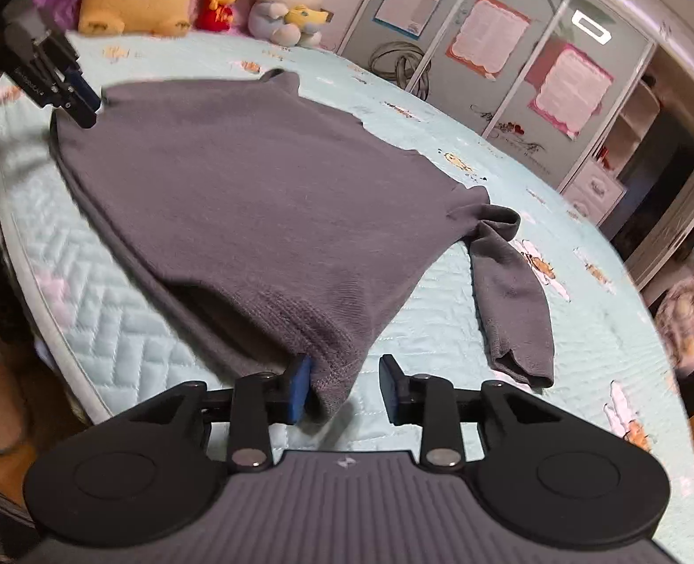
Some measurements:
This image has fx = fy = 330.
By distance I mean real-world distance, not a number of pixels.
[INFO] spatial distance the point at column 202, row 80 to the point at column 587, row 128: 241.7 centimeters
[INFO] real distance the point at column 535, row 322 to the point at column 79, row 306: 37.9 centimeters
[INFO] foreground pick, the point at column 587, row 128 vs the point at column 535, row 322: the point at column 535, row 322
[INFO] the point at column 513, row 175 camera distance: 97.8 centimeters
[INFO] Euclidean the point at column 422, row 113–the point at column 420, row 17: 162.8 centimeters
